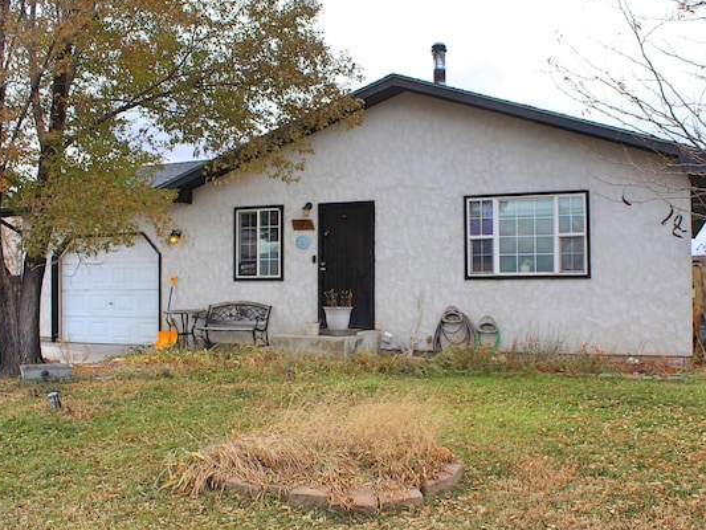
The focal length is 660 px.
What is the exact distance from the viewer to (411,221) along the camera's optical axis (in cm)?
1057

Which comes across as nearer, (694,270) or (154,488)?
(154,488)

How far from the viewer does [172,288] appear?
12309mm

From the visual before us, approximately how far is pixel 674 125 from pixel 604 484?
2.26 m

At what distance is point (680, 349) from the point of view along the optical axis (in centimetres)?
911

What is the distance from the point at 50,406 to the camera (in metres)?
6.58

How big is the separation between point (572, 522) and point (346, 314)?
7.05m

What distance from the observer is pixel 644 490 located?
13.2 ft

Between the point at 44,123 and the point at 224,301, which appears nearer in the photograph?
the point at 44,123

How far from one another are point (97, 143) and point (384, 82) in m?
4.42

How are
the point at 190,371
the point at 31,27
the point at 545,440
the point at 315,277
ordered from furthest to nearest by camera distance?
the point at 315,277
the point at 190,371
the point at 31,27
the point at 545,440

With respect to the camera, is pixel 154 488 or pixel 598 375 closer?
pixel 154 488

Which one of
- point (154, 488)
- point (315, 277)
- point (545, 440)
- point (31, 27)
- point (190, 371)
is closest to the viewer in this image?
point (154, 488)

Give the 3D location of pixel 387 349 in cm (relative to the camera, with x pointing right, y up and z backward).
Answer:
(55, -135, -1052)

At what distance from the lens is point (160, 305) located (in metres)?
12.4

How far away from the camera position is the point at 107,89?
8.98 m

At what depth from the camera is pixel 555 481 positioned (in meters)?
4.18

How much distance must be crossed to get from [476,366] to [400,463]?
4.98 meters

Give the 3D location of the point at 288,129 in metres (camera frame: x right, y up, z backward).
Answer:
(-1.00, 2.10, -10.20)

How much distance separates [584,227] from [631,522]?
6610 millimetres

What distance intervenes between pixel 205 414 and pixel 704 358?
705 centimetres

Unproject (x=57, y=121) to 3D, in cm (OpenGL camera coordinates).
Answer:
(-382, 186, -858)

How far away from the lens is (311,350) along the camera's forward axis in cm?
985
